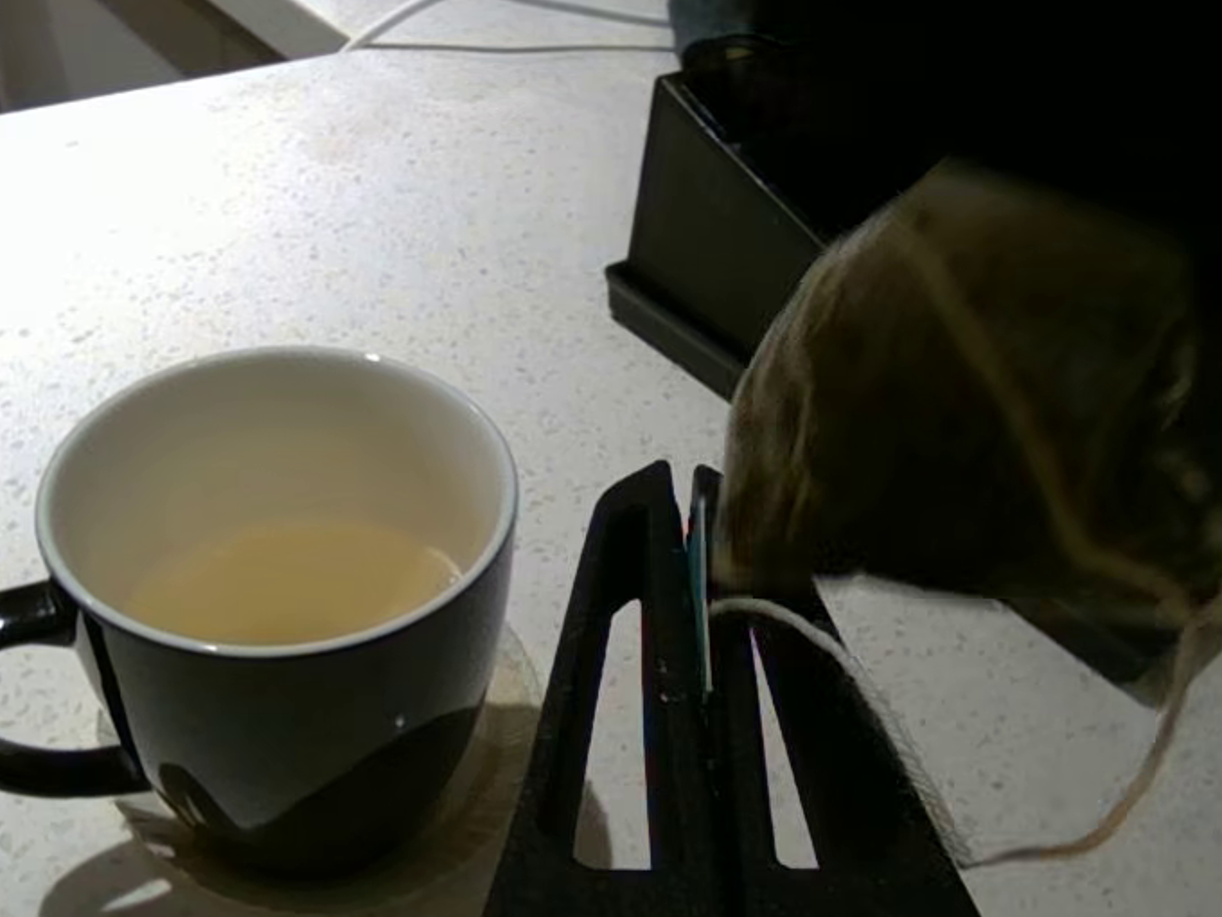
Input: For a 20cm opening, is the cup at (297, 738) narrow enough?
Output: yes
